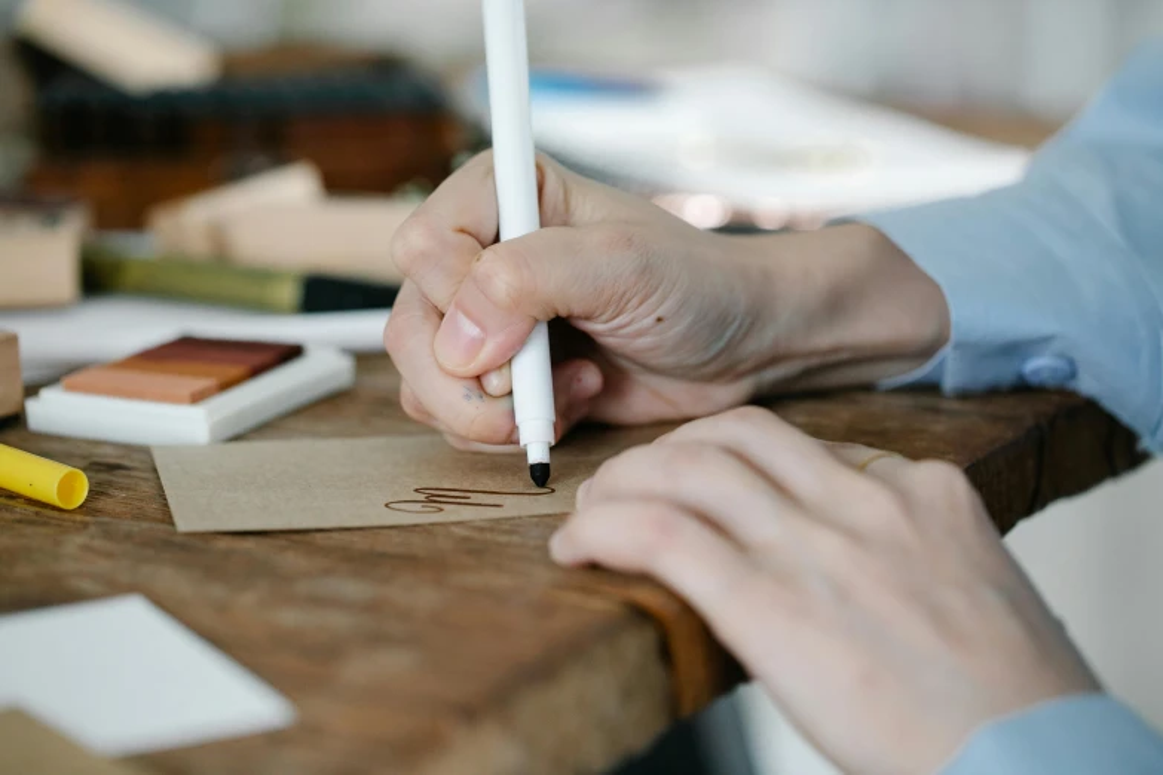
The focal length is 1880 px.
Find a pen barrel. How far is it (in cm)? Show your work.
Location: (533, 389)
Opposite edges: (533, 327), (533, 443)
Apparent span = 443 − 327 = 116 px
Real span ≈ 3.0 cm
Depth = focal length × real span / apparent span = 1880 × 3.0 / 116 = 48.6 cm
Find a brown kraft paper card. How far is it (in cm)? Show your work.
Location: (372, 480)
Opposite edges: (167, 489), (661, 431)
Apparent span = √((661 − 167)² + (489 − 431)²) = 497 px
Real span ≈ 12.6 cm
Depth = focal length × real span / apparent span = 1880 × 12.6 / 497 = 47.7 cm
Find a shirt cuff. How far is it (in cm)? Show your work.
Location: (973, 293)
Opposite edges: (939, 202), (1007, 388)
Apparent span = √((1007 − 939)² + (388 − 202)²) = 198 px
Real span ≈ 5.9 cm
Depth = focal length × real span / apparent span = 1880 × 5.9 / 198 = 56.0 cm
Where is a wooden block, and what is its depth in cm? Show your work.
Location: (318, 236)
Opposite edges: (217, 238), (394, 233)
Apparent span = √((394 − 217)² + (238 − 233)²) = 177 px
Real span ≈ 6.5 cm
Depth = focal length × real span / apparent span = 1880 × 6.5 / 177 = 69.0 cm
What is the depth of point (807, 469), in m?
0.427
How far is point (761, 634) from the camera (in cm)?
39.5
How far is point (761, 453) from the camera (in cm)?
43.3
